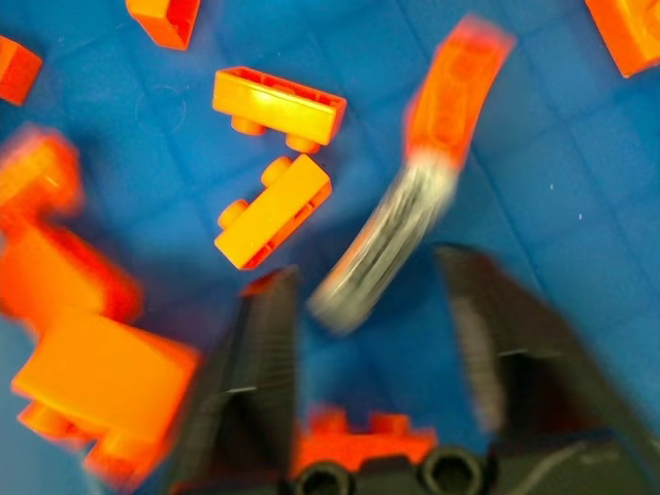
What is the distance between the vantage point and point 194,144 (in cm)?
12.8

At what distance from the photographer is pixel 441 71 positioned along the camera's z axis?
0.357ft

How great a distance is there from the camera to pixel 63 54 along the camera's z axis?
0.133 metres

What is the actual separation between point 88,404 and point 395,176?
0.099 metres

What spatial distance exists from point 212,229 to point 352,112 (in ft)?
0.182

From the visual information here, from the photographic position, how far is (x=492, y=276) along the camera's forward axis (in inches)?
3.49

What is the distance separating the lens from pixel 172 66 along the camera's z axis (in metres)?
0.130

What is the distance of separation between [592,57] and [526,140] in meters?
0.032

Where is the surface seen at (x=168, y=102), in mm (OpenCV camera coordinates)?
(-50, -46, 129)

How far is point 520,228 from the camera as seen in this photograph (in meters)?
0.119

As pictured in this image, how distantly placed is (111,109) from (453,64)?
10.6 cm

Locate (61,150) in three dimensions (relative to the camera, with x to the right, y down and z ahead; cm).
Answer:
(-8.2, -3.0, 12.5)

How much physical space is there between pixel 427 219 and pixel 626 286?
0.208 ft

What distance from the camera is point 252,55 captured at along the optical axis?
5.03 inches

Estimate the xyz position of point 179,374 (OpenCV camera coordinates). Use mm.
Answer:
(-34, 30, 95)

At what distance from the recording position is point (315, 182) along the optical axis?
110 mm

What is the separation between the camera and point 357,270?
11.1 centimetres
